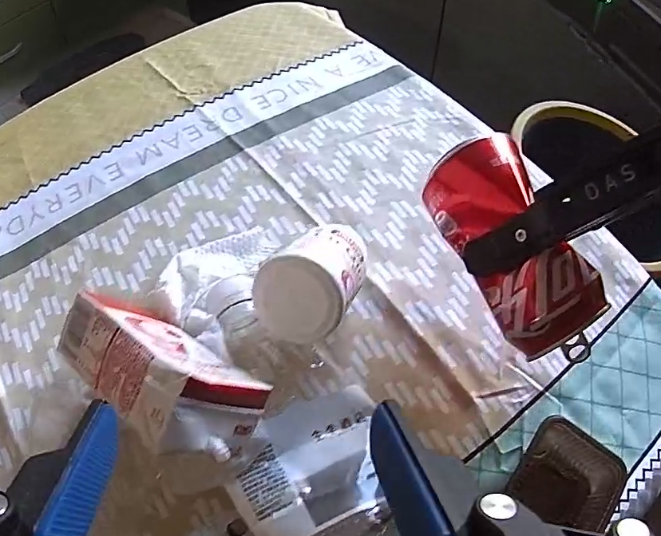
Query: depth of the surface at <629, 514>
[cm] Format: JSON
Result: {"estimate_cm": 23.9}
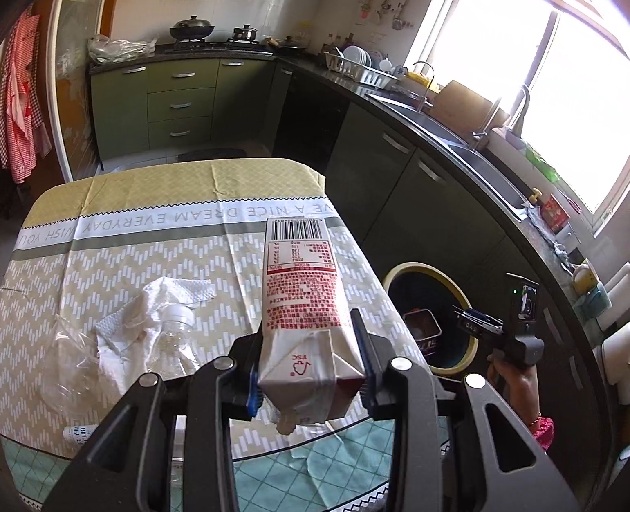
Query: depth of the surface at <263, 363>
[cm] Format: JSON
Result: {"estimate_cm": 7.9}
